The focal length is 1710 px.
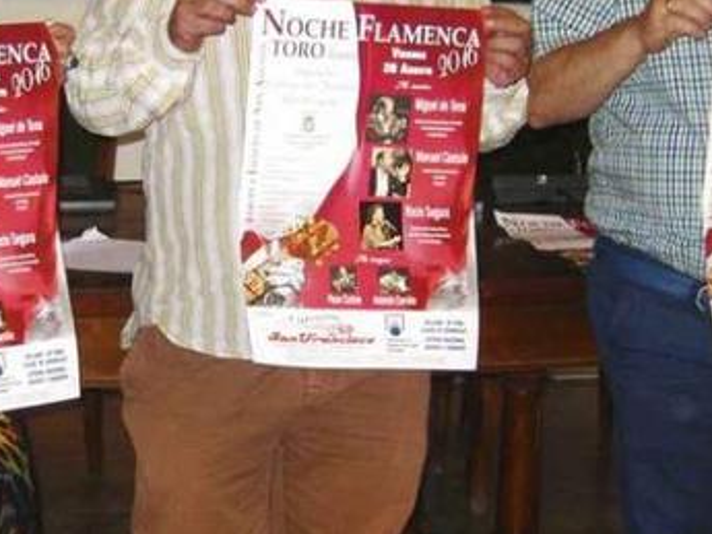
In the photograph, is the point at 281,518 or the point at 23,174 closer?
the point at 23,174

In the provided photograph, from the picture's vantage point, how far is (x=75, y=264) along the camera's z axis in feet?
9.57

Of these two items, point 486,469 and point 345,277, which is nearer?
point 345,277

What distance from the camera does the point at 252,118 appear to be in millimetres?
2116

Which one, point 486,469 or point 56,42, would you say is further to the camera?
point 486,469

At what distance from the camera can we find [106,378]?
2821mm

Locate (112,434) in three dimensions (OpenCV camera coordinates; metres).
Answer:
(-0.73, 0.50, 5.08)

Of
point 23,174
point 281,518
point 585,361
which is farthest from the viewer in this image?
point 585,361

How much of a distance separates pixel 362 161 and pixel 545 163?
2.48 metres

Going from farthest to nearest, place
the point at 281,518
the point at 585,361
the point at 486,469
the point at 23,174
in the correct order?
1. the point at 486,469
2. the point at 585,361
3. the point at 281,518
4. the point at 23,174

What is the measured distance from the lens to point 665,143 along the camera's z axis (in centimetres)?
239

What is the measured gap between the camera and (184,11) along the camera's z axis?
209cm

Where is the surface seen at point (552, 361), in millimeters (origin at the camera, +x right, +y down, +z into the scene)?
(337, 163, 2985)

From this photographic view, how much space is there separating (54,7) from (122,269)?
8.38ft

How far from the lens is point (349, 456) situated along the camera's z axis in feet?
7.59

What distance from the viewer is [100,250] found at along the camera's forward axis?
304 cm

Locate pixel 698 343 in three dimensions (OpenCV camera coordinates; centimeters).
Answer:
(47, 11, 241)

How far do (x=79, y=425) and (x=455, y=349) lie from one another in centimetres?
314

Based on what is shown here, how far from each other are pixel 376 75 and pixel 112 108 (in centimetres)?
34

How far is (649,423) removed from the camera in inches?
96.5

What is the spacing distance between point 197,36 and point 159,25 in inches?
4.3

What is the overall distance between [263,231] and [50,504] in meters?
2.43

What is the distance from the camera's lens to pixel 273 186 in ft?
6.98
